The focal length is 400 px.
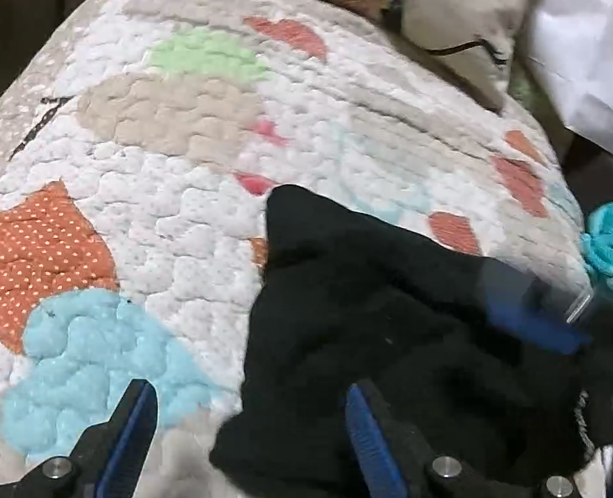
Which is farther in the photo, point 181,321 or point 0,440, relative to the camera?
point 181,321

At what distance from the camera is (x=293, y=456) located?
0.485 ft

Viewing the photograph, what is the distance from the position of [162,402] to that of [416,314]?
13.3 cm

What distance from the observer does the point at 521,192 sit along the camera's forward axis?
1.426 feet

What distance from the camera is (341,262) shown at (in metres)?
0.203

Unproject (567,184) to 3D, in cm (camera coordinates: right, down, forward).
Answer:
(46.4, -12.1, 59.9)

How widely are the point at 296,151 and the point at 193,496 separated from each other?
0.768 feet

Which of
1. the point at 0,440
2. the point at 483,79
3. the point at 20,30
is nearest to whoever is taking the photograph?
the point at 0,440

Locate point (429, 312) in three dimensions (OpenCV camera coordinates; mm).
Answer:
(66, 33, 207)

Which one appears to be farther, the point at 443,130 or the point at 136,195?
the point at 443,130

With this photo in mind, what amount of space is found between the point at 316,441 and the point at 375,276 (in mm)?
89

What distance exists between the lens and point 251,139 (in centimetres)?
27.2

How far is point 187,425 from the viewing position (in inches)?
6.39

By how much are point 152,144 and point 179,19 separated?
17.7 cm

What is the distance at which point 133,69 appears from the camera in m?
0.261

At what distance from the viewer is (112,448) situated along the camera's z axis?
0.245 feet

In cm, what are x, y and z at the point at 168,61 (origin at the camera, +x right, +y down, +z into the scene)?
(-10.3, -14.9, 27.8)

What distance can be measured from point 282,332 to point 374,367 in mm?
47

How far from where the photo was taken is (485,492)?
0.065m

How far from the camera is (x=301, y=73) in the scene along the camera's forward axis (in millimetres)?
349

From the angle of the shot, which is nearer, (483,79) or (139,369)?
(139,369)

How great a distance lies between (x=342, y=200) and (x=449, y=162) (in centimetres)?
17.1

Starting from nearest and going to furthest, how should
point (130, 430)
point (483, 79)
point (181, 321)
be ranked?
point (130, 430)
point (181, 321)
point (483, 79)
